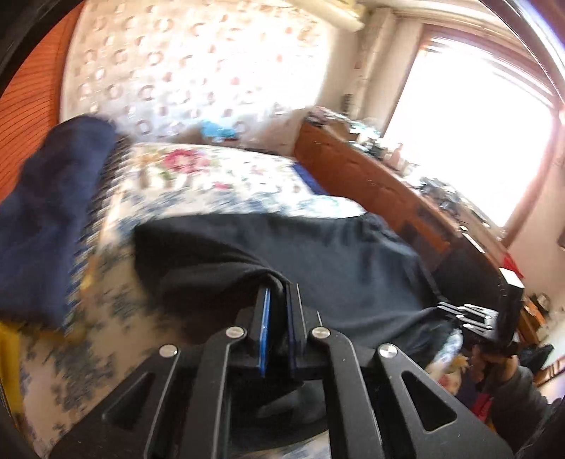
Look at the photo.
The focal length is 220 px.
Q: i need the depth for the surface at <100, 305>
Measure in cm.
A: approximately 16.5 centimeters
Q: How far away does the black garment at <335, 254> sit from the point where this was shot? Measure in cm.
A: approximately 36.2 centimeters
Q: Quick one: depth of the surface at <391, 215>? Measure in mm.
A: approximately 1382 millimeters
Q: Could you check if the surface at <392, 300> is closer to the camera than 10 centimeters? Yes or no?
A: no
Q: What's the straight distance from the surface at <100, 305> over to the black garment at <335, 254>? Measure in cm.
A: approximately 35.3 centimeters
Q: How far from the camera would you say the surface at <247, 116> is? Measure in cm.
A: approximately 186.2 centimeters
